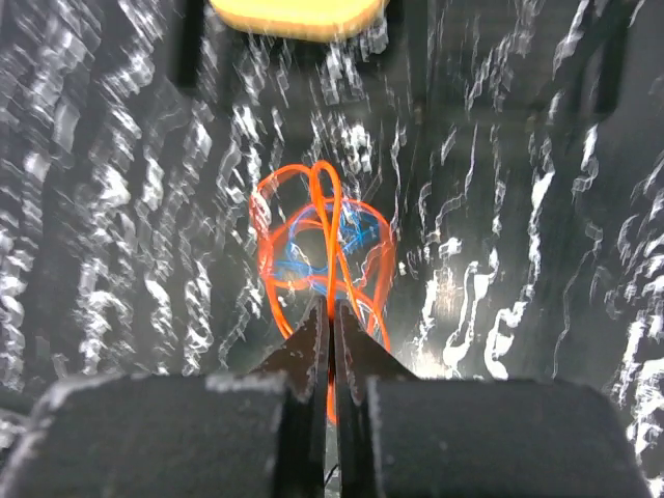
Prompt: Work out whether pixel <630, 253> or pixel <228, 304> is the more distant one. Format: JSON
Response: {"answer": "pixel <228, 304>"}

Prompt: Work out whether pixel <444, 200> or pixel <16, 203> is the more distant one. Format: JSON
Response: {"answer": "pixel <16, 203>"}

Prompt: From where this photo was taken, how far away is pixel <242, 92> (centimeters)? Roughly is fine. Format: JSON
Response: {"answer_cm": 45}

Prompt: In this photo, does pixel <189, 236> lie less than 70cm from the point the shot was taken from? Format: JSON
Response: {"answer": true}

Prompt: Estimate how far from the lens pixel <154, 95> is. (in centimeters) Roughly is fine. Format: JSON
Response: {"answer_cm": 48}

